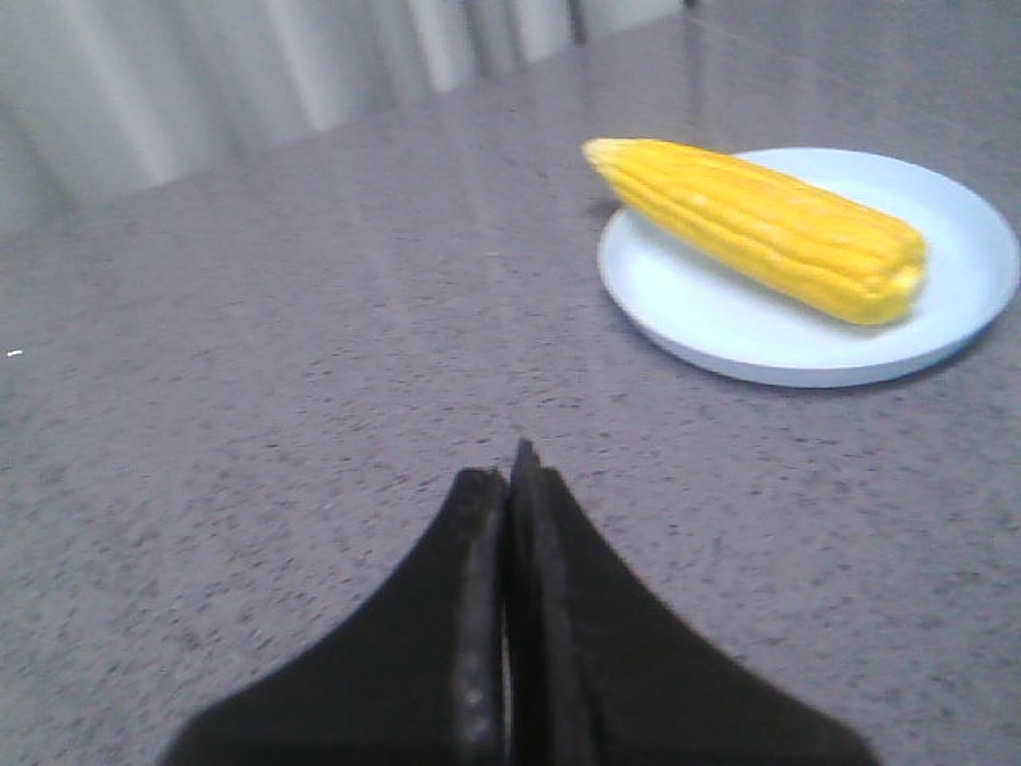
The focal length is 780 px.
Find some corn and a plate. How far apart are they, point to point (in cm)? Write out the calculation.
Corn: at (827, 251), depth ≈ 33.0 cm
Plate: at (704, 311), depth ≈ 37.2 cm
Offset in the image plane ≈ 4.7 cm
Depth offset = 37.2 - 33.0 = 4.2 cm
Straight-line distance = sqrt(offset in the image plane^2 + depth offset^2) = sqrt(4.7^2 + 4.2^2) = 6.3 cm
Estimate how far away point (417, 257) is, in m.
0.464
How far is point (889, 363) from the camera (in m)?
0.308
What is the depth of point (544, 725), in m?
0.074
